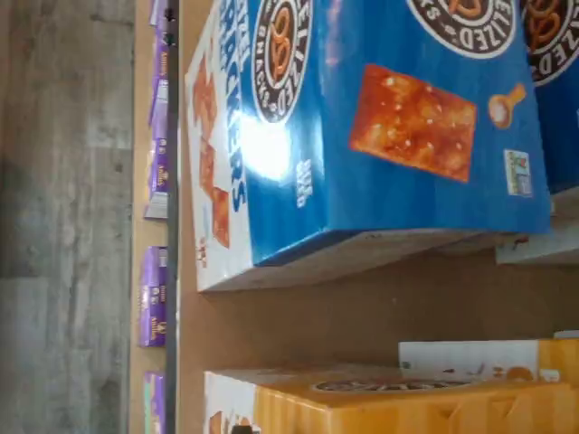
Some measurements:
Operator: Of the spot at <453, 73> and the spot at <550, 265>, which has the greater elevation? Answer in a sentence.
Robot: It's the spot at <453, 73>.
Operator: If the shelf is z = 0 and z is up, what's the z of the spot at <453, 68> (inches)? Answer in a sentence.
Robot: Its height is 8.5 inches.
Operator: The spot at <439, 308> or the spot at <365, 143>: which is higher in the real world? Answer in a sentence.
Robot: It's the spot at <365, 143>.
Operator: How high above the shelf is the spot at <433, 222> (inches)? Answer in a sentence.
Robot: It's 8.5 inches up.
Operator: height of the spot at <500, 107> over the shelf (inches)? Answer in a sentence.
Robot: Its height is 8.5 inches.
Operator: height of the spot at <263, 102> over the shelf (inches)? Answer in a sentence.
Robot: Its height is 6.2 inches.
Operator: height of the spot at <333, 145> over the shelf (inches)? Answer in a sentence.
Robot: It's 8.3 inches up.
